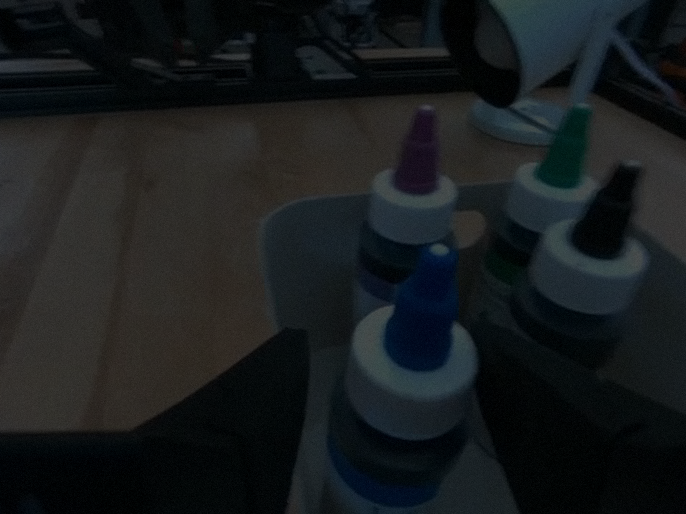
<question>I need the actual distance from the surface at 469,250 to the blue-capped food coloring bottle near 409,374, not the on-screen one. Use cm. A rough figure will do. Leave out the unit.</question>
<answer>11</answer>
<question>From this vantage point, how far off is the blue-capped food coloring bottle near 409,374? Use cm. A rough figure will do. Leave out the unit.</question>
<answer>9</answer>
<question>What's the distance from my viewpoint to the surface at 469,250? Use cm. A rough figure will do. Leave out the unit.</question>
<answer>18</answer>
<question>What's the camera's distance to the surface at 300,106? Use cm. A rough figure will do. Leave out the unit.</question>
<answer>47</answer>
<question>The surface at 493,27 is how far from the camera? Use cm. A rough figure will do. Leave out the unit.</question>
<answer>37</answer>
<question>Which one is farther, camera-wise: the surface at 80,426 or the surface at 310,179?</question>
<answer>surface at 310,179</answer>
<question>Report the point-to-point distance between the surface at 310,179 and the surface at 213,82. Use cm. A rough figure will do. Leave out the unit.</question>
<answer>18</answer>
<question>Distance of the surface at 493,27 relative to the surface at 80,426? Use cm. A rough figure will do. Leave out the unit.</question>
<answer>39</answer>
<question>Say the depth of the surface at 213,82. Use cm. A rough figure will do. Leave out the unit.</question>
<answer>46</answer>
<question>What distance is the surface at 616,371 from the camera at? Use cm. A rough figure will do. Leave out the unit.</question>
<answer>18</answer>
